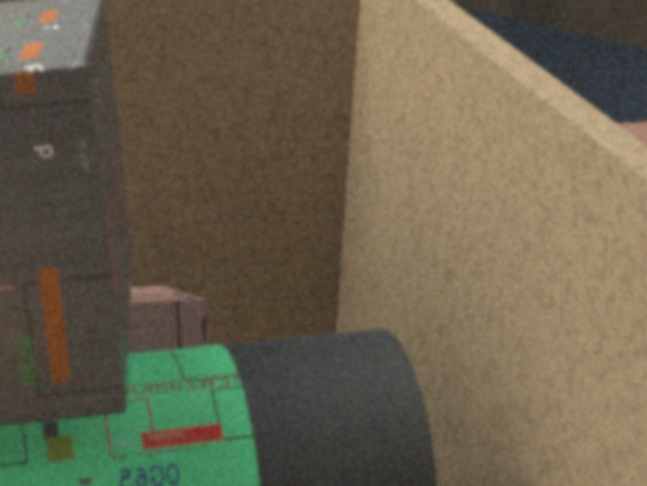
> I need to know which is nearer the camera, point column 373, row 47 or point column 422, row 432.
Between point column 422, row 432 and point column 373, row 47, the nearer to the camera turns out to be point column 422, row 432.
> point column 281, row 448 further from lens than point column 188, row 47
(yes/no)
No.
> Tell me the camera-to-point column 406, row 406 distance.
The distance between the lens and point column 406, row 406 is 14.1 inches.
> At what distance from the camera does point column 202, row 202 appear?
From where the picture was taken, point column 202, row 202 is about 20.1 inches away.
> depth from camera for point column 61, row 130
Along the camera's viewing axis, point column 61, row 130 is 12.0 inches out.
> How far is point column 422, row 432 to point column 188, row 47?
The segment joining point column 422, row 432 and point column 188, row 47 has a length of 7.0 inches.
